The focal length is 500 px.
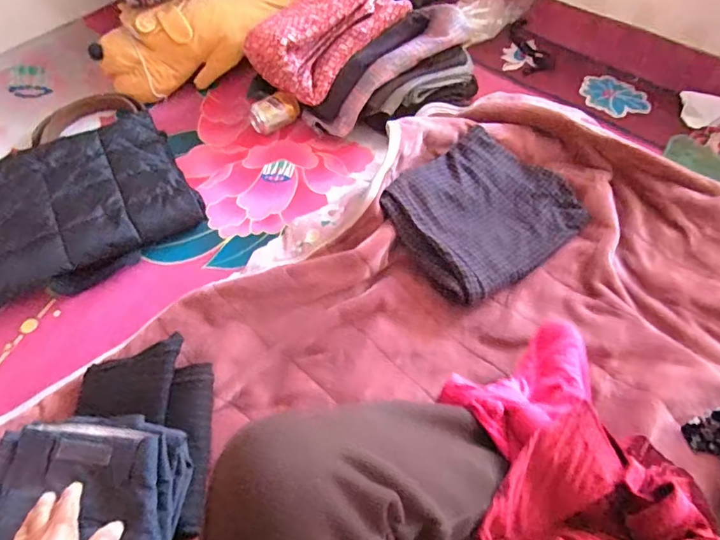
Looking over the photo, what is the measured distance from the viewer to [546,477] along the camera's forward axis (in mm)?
496

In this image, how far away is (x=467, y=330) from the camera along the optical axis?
2.442 ft

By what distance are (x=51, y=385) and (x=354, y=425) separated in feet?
1.824

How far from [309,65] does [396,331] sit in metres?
0.574

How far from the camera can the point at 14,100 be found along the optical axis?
111.2cm

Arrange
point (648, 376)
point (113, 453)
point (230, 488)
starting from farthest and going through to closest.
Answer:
point (648, 376)
point (113, 453)
point (230, 488)

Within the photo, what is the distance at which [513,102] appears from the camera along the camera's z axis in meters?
0.913

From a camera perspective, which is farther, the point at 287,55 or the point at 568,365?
the point at 287,55

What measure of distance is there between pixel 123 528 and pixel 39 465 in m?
0.151

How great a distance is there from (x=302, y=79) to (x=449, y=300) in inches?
20.70

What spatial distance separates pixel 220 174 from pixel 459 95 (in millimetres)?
516

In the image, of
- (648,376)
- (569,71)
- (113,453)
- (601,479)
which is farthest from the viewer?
(569,71)

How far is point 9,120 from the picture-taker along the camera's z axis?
1107 mm

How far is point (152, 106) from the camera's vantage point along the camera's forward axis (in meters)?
1.096

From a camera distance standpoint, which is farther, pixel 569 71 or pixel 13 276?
pixel 569 71

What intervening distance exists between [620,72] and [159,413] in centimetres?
116.6

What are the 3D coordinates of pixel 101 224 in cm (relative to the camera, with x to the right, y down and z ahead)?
(-42.8, -7.6, 82.7)

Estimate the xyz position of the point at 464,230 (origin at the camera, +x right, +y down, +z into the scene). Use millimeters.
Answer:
(167, -63, 794)

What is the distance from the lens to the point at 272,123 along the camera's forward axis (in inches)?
39.98

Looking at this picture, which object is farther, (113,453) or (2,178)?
(2,178)

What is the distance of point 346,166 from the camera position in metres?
0.983

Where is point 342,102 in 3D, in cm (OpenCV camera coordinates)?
(-3.5, -33.9, 100.9)

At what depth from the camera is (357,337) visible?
2.350 feet
